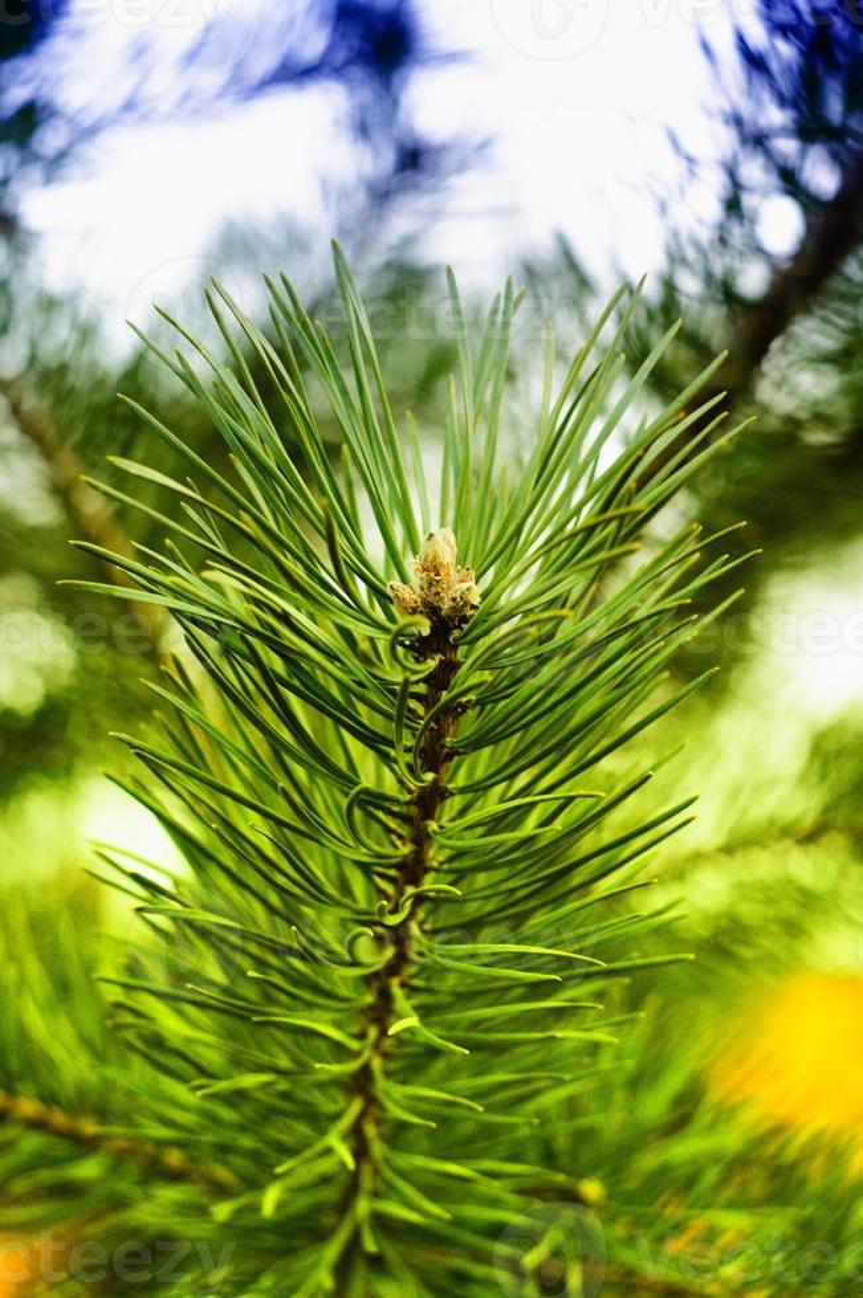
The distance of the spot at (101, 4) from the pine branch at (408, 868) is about seventeen centimetres.
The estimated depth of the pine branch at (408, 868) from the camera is nineteen centimetres.
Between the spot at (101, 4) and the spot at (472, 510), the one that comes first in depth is the spot at (472, 510).
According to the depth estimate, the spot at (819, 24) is twenty-four centimetres from the camera.
